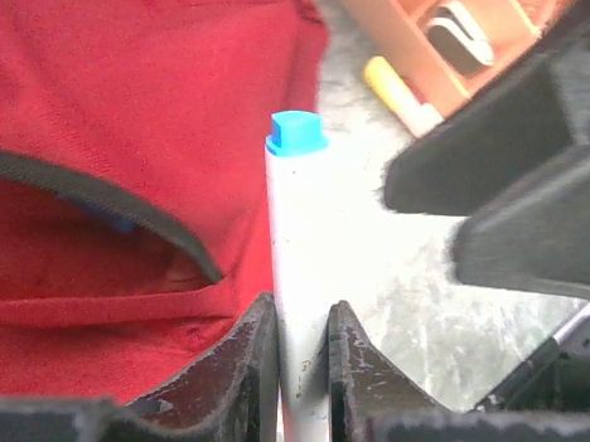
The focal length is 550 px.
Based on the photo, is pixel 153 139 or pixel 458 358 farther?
pixel 458 358

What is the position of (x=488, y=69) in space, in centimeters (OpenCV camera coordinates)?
(16.8, -13.1, 46.6)

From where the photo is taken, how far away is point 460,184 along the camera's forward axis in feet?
0.456

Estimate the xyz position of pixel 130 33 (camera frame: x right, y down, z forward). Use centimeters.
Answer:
(-6.6, -7.6, 22.9)

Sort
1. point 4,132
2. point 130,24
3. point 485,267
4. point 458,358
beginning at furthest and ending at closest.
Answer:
point 458,358 > point 130,24 > point 4,132 > point 485,267

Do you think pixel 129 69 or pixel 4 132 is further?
pixel 129 69

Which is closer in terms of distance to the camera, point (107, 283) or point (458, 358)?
point (107, 283)

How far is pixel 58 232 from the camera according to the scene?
0.238 metres

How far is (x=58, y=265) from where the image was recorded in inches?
9.34

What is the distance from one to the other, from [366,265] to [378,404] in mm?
338

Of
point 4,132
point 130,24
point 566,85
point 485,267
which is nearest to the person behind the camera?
point 485,267

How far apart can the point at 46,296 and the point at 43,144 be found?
87 millimetres

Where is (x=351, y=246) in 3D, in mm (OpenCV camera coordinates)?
(43, 19, 409)

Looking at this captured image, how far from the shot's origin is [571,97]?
0.137 meters

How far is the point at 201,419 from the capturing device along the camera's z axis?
0.070 meters

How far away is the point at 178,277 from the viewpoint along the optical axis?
0.247 m

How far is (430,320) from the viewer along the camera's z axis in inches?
17.28

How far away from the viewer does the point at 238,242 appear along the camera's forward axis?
0.248 meters

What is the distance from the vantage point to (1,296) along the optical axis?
22.5 centimetres

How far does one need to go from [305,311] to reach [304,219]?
0.022 meters

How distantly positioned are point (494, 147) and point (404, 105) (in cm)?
32.5

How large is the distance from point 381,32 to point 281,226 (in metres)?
0.384

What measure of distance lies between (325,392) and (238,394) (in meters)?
0.050
